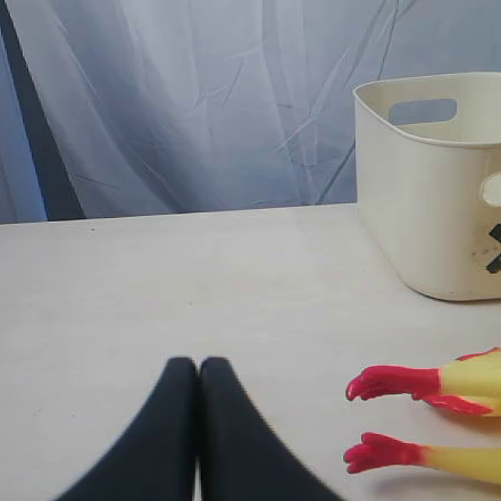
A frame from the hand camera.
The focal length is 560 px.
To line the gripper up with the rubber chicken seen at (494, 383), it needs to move 18.8 centimetres right.
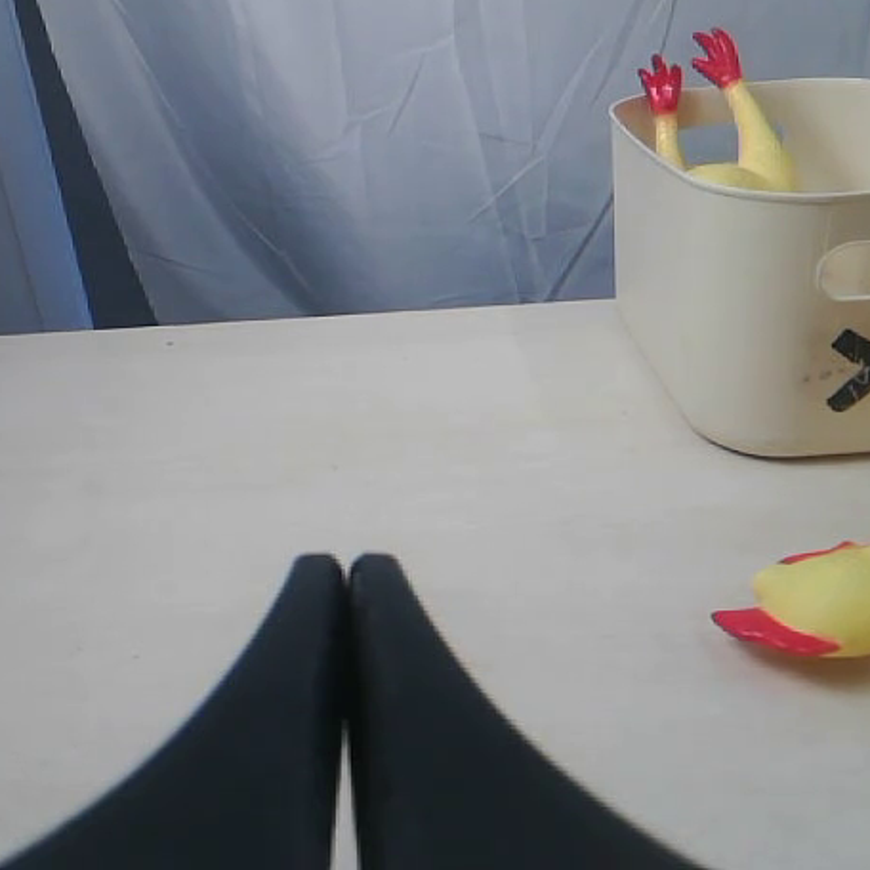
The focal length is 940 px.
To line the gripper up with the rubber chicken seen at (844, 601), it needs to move 18.9 centimetres right.
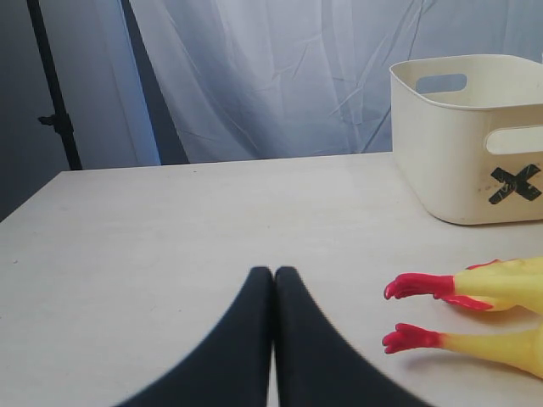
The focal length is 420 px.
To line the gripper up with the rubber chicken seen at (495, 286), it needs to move 18.8 centimetres right.
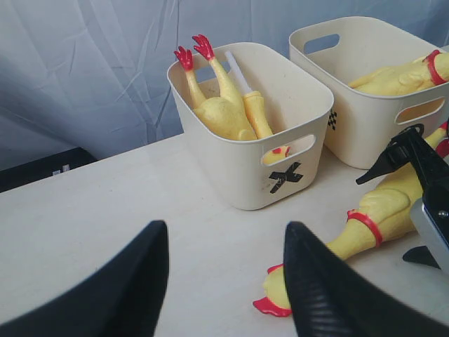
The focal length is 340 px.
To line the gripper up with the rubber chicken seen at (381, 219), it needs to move 18.1 centimetres right.
